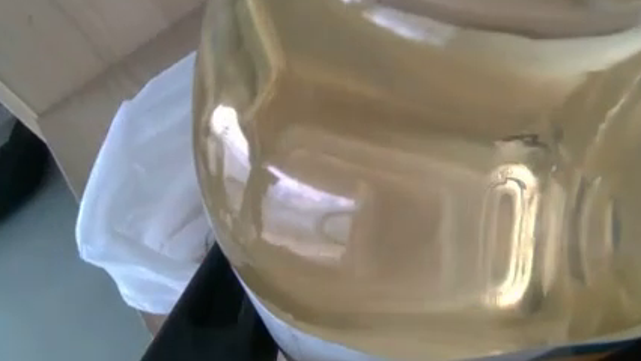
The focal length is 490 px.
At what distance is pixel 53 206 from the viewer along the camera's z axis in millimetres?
1819

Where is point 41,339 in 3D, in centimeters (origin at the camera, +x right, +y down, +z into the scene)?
(-79.1, 45.6, 145.8)

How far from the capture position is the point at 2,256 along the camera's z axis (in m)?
1.734

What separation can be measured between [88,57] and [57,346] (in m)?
1.016

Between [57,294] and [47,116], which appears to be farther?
[57,294]

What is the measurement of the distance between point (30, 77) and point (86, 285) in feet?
3.244

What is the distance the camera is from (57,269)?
1.617m

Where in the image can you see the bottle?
(492,188)

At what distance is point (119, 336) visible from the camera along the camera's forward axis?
1.387 meters

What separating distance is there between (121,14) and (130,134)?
1.356 ft

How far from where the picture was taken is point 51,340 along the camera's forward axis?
1443mm

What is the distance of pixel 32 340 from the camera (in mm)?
1464

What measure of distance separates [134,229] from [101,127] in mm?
309

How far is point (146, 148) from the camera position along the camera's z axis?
42.0 cm

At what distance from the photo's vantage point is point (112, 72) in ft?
2.499

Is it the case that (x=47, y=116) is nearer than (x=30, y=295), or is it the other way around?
(x=47, y=116)

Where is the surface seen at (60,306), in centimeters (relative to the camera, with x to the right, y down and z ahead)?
(-76.6, 37.6, 151.9)
